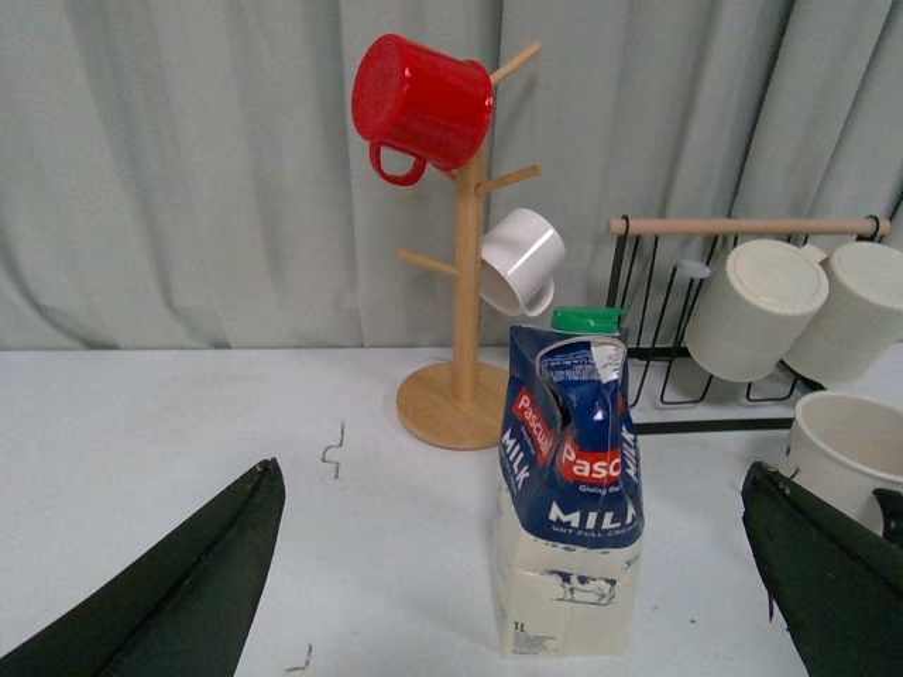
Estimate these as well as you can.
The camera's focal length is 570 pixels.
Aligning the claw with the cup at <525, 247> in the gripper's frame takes 52 millimeters right and 91 millimeters down.
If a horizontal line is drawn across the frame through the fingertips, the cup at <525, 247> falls above it.
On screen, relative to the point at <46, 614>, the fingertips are higher.
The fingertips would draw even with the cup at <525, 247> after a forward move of 361 millimeters.
